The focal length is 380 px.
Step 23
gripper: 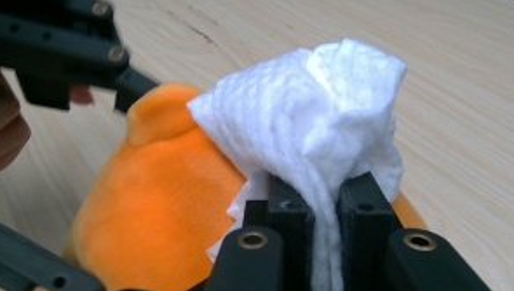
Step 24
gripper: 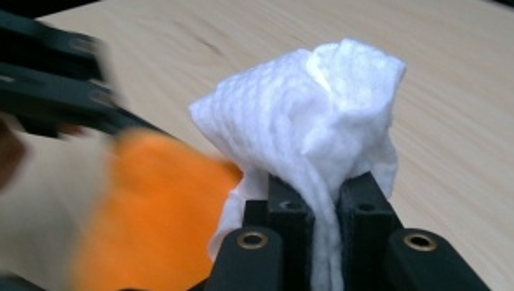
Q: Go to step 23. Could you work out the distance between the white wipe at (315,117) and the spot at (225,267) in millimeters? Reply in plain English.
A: roughly 41 mm
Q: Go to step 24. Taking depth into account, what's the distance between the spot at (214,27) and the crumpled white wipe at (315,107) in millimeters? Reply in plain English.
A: Looks like 372 mm.
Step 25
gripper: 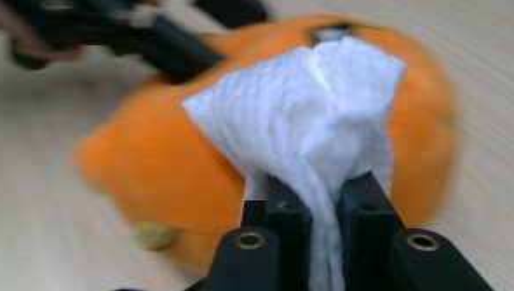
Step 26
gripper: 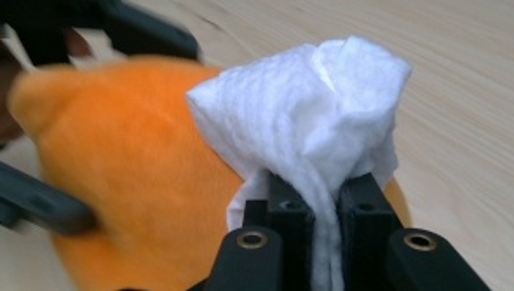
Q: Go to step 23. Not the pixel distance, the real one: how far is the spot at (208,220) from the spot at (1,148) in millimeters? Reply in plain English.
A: The distance is about 126 mm.
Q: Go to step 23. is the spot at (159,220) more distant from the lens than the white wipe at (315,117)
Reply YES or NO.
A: YES
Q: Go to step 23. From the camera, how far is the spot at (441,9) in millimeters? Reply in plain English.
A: Approximately 425 mm.
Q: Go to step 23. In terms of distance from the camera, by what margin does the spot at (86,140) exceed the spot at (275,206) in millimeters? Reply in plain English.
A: I'd say 208 mm.
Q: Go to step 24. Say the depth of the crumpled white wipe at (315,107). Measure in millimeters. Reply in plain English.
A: About 86 mm.
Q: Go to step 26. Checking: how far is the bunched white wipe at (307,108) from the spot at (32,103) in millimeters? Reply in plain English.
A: About 81 mm, straight-line.
